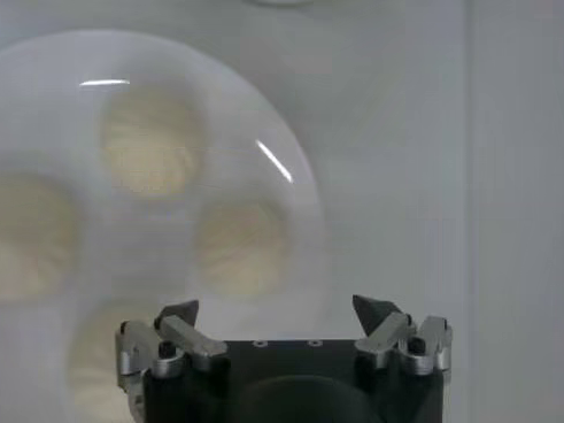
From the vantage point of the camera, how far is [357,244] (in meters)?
0.393

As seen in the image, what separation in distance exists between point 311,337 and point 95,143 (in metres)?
0.248

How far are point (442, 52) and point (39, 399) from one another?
21.32 inches

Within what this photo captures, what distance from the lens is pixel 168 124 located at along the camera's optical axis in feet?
0.974

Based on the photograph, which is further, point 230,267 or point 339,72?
point 339,72

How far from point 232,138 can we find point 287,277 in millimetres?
132

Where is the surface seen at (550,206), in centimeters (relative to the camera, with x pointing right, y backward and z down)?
(30.1, -43.9, -0.6)

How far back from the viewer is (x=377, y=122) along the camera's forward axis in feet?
1.373

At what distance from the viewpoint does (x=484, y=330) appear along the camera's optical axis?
0.485 metres

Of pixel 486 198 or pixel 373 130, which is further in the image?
pixel 486 198

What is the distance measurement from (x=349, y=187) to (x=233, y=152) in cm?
13.4

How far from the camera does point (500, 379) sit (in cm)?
46.9

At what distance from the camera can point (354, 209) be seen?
1.293 feet

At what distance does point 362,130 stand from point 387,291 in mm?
173

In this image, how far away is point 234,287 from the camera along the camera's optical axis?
321 mm

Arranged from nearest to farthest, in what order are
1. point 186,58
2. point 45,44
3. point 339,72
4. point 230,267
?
point 45,44, point 186,58, point 230,267, point 339,72

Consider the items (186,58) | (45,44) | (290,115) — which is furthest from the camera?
(290,115)

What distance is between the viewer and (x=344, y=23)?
1.331 ft

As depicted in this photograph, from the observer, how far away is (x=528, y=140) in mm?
462

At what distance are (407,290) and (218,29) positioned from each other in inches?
12.87

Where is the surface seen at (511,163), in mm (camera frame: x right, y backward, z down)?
(279, -475, -58)

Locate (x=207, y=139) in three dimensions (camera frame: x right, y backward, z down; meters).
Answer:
(-0.062, -0.313, -0.060)

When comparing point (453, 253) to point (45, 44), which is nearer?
point (45, 44)
